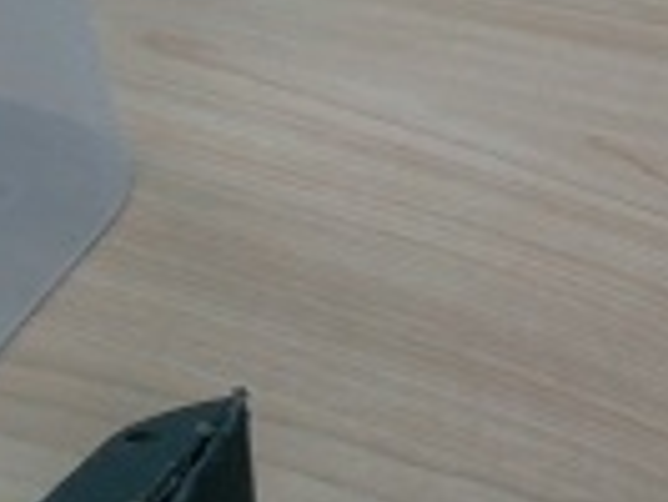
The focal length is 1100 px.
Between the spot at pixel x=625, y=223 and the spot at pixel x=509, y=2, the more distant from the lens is the spot at pixel x=509, y=2.
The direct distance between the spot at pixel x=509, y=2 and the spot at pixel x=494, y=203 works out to eight centimetres.
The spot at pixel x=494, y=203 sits twenty-four centimetres from the camera.
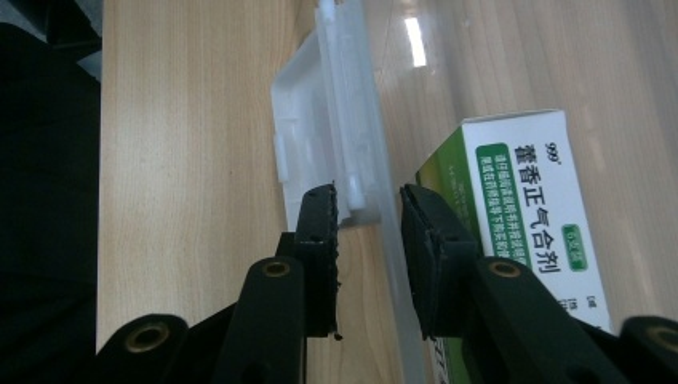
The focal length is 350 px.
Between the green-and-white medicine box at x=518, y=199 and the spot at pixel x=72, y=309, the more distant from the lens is the spot at pixel x=72, y=309.
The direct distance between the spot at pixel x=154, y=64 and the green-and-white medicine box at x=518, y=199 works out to twenty-one centimetres.
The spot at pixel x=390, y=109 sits twenty centimetres from the camera.
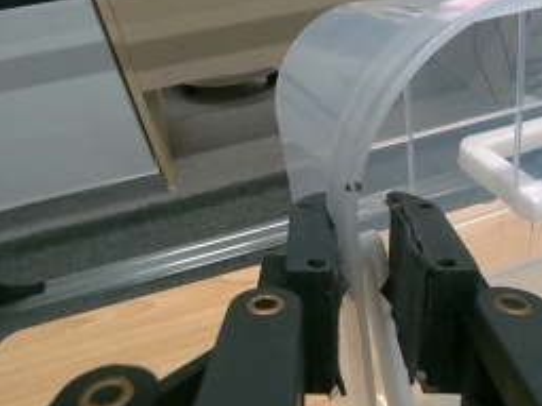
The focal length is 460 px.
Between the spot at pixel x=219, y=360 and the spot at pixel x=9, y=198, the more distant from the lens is the spot at pixel x=9, y=198.
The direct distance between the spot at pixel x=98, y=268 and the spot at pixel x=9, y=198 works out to thirty-six centimetres.
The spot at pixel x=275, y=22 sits one hundred twenty-six centimetres from the camera.
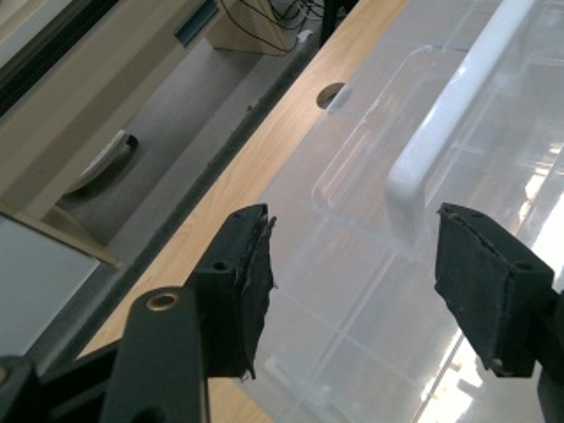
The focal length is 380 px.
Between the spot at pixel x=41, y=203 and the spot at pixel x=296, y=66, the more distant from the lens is the spot at pixel x=296, y=66.
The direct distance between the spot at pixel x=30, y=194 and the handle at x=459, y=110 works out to one hundred forty-three centimetres.
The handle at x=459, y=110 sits fourteen centimetres from the camera.
